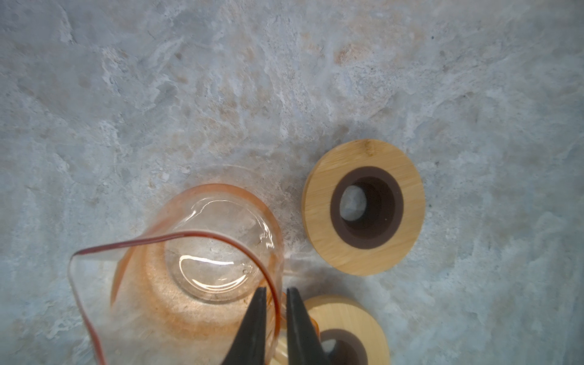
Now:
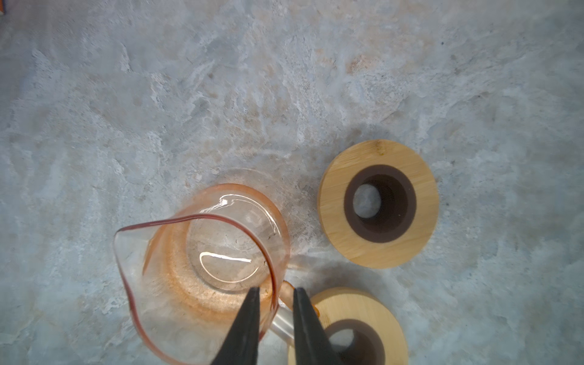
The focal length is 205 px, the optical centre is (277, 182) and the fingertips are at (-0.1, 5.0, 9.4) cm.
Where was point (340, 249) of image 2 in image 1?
[325, 256]
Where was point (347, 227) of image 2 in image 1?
[333, 233]
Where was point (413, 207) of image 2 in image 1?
[401, 211]
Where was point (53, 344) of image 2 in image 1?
out of view
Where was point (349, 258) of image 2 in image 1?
[334, 265]
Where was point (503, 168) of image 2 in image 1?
[482, 169]
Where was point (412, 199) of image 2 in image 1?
[400, 203]
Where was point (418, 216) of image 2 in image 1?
[404, 220]
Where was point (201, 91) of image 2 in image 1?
[167, 74]
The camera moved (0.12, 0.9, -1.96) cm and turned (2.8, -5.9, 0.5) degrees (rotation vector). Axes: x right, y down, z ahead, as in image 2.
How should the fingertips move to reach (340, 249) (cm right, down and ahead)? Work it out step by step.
In image 1: (325, 256)
Lens distortion: small
Corrected for the turn = (325, 256) rotated by (-2.8, 5.9, -0.5) degrees = (350, 269)
Disparity in y = 269 - 249 = 20 px
Pixels from centre = 269 - 182 = 87 px
Depth = (focal length × move down - pixels from centre × move ahead) / disparity = (205 × 0.9 - 87 × (-1.96)) / 20 = (184.5 - (-170.52)) / 20 = 355.02 / 20 = 17.8 cm
Right of the camera ≈ 5.5 cm
Down from the camera ≈ 5.5 cm
From the fingertips = (right, down, depth) - fingertips = (5.5, 5.5, 17.8) - (-0.1, 5.0, 9.4) = (5.6, 0.5, 8.4) cm
Between the fingers? no
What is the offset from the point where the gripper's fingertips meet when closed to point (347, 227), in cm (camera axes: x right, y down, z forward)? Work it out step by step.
In image 1: (333, 233)
Lens distortion: small
Corrected for the turn = (333, 233) rotated by (-2.8, 5.9, -0.5) degrees = (358, 245)
Disparity in y = 245 - 227 = 18 px
Pixels from centre = 245 - 182 = 63 px
Depth = (focal length × move down - pixels from centre × move ahead) / disparity = (205 × 0.9 - 63 × (-1.96)) / 18 = (184.5 - (-123.48)) / 18 = 307.98 / 18 = 17.1 cm
Right of the camera ≈ 5.9 cm
Down from the camera ≈ 3.6 cm
From the fingertips = (right, down, depth) - fingertips = (5.9, 3.6, 17.1) - (-0.1, 5.0, 9.4) = (6.0, -1.4, 7.7) cm
Between the fingers? no
